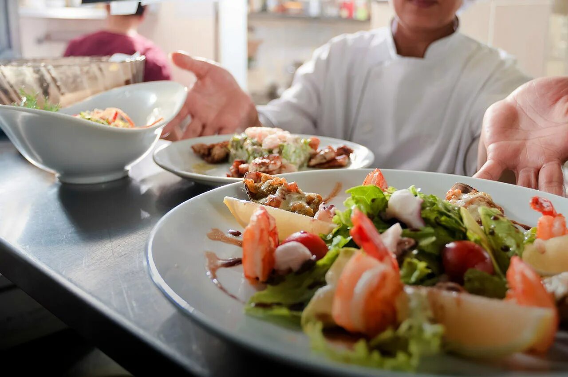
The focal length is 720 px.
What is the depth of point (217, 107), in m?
1.005
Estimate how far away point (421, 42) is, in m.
1.163
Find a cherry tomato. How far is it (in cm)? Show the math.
Position in the image: (464, 259)
Edge pixels: (442, 259), (491, 259)
Apparent size = 491 - 442 = 49 px
Real size ≈ 3.2 cm
Distance from the camera = focal length · real size / apparent size = 720 · 3.2 / 49 = 47.0 cm
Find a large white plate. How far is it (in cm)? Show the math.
Position in the image: (218, 172)
Edge pixels: (155, 162), (373, 155)
Apparent size = √((373 - 155)² + (162 - 155)²) = 218 px
Real size ≈ 23.5 cm
Distance from the camera = focal length · real size / apparent size = 720 · 23.5 / 218 = 77.6 cm
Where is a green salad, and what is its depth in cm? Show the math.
Position in the image: (416, 291)
Edge pixels: (243, 269), (543, 289)
Apparent size = √((543 - 243)² + (289 - 269)²) = 301 px
Real size ≈ 18.6 cm
Distance from the camera = focal length · real size / apparent size = 720 · 18.6 / 301 = 44.5 cm
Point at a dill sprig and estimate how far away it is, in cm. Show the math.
Position in the image: (33, 102)
Edge pixels: (21, 98), (59, 108)
Apparent size = √((59 - 21)² + (108 - 98)²) = 39 px
Real size ≈ 4.2 cm
Distance from the camera = focal length · real size / apparent size = 720 · 4.2 / 39 = 77.5 cm
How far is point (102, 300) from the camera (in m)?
0.480
